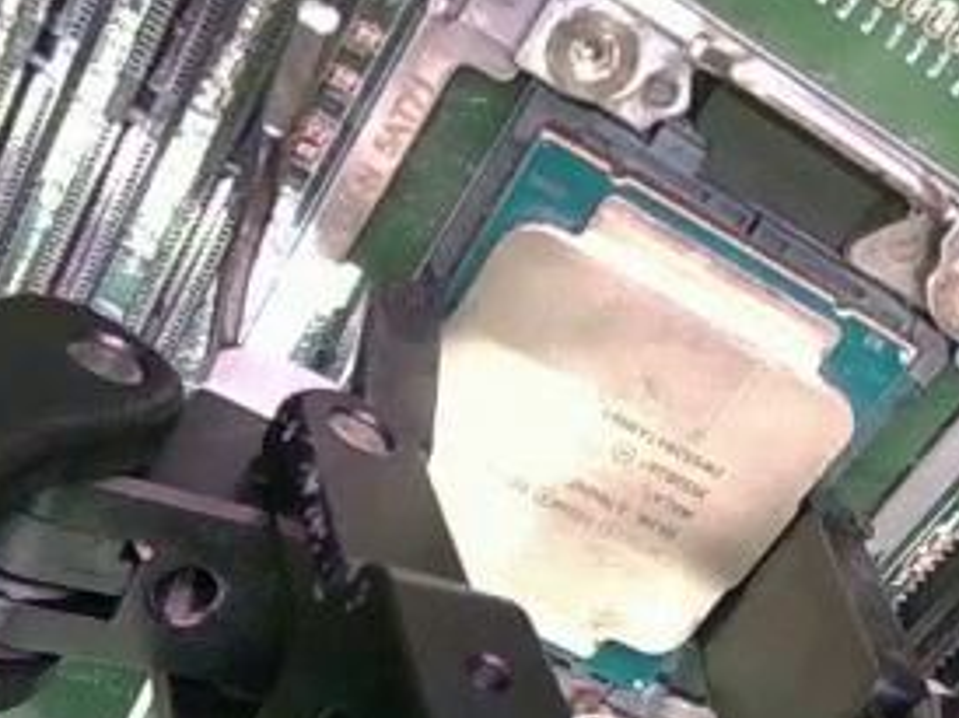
Query: To nest the dark socket onto the cpu, which horizontal direction must the dark socket move as the camera sees it: right or left? Format: JSON
Result: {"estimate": "left"}
Query: After rotating the image 360 degrees, does the dark socket appear to the left of the cpu? Format: JSON
Result: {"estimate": "no"}
